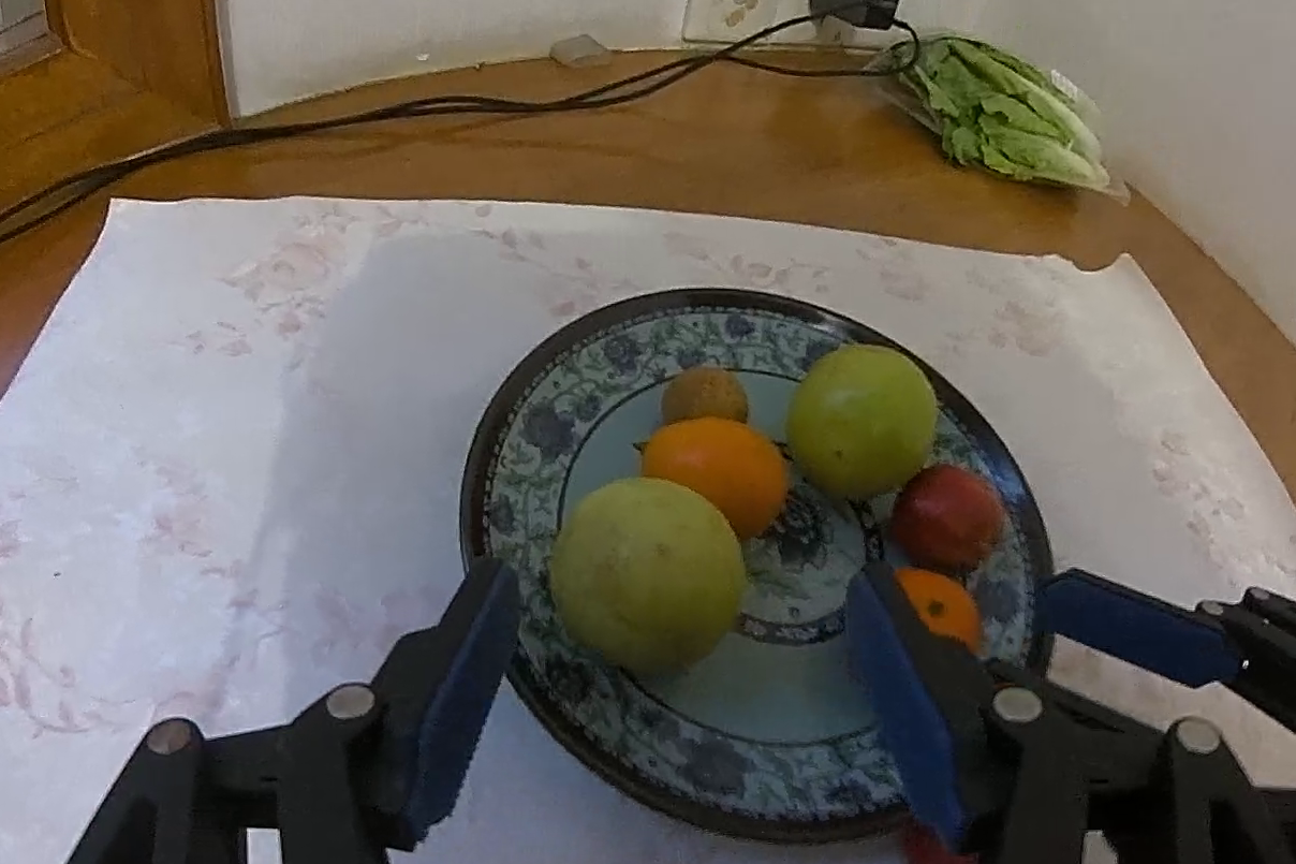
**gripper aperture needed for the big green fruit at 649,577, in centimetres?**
4.1 centimetres.

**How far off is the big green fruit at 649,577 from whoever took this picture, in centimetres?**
12.7 centimetres.

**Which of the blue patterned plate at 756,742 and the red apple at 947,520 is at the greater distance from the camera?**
The red apple.

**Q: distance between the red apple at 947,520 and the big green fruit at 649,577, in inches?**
3.5 inches.

